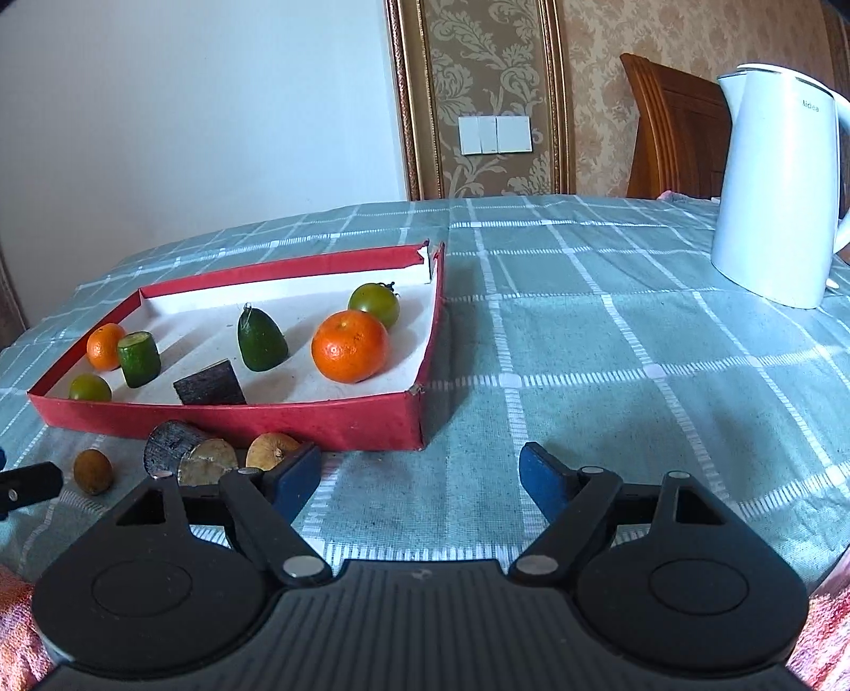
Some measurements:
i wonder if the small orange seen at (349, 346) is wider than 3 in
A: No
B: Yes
A
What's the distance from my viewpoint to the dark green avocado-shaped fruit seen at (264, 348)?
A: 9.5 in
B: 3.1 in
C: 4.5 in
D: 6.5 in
A
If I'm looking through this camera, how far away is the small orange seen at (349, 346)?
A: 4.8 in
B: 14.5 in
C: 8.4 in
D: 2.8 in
C
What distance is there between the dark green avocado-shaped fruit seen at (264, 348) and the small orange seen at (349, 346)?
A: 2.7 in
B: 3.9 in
A
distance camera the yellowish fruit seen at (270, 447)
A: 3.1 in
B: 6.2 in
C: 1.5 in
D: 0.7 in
B
